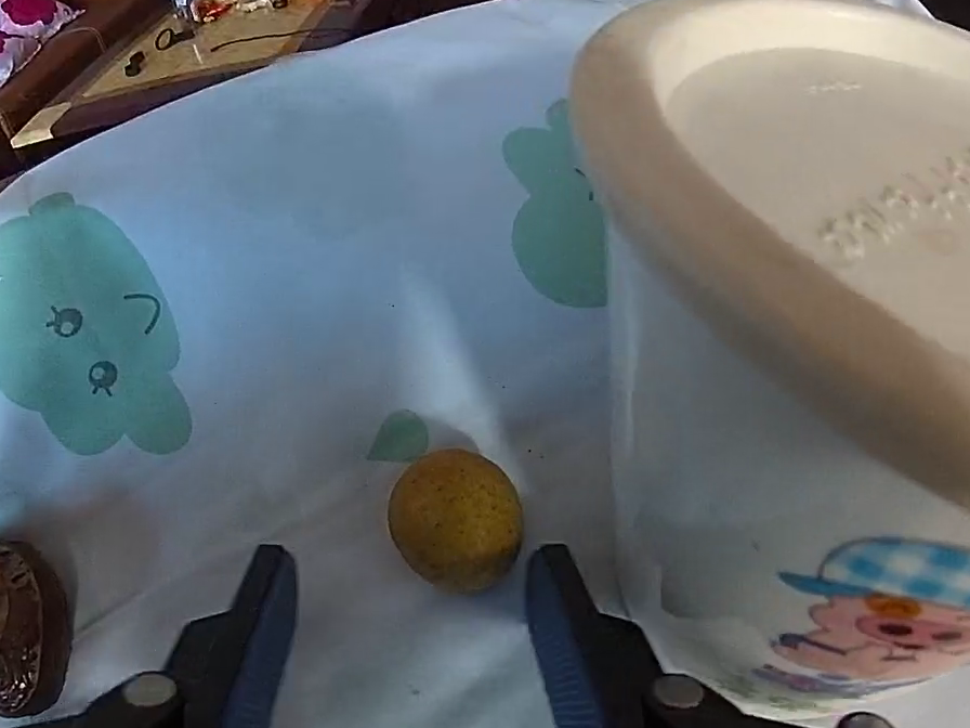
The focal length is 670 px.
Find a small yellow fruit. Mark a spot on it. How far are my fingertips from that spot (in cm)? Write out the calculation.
Where the fingertips would meet: at (411, 575), depth ≈ 12.9 cm
Small yellow fruit: at (455, 514), depth ≈ 11.9 cm
Forward = object depth - fingertip depth = 11.9 - 12.9 = -1.0 cm
Right of the fingertips ≈ 0.8 cm
Down from the fingertips ≈ -1.4 cm
Total distance = √(forward² + right² + down²) = √((-1.0)² + 0.8² + (-1.4)²) = 1.9 cm
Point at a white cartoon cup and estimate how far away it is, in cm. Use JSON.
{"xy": [936, 376], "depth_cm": 3.3}
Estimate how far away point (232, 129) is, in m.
0.143
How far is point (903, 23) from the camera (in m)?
0.072
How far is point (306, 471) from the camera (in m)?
0.146
